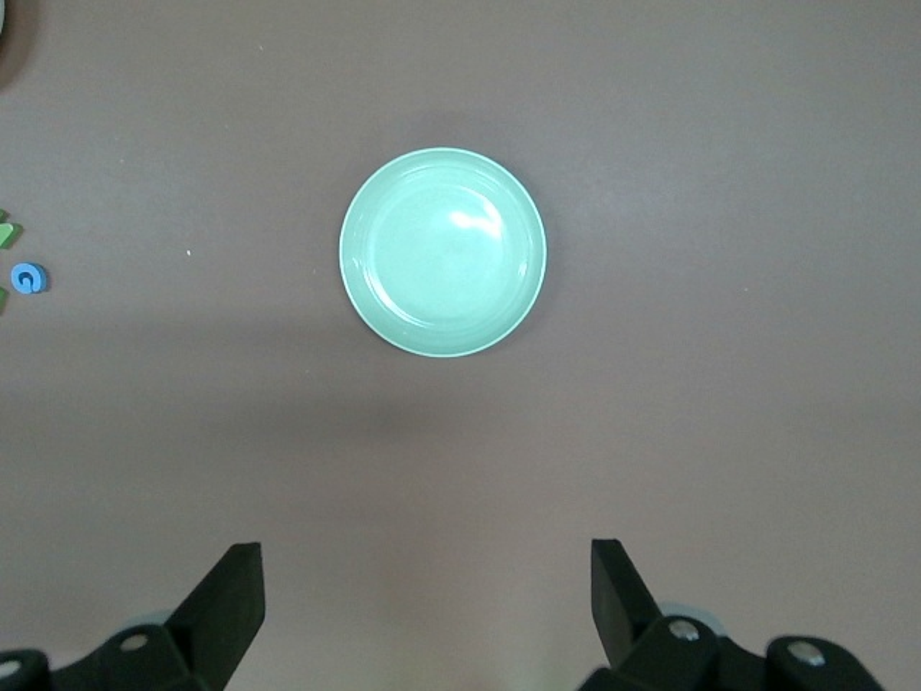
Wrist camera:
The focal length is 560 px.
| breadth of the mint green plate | 8 in |
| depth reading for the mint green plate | 22 in |
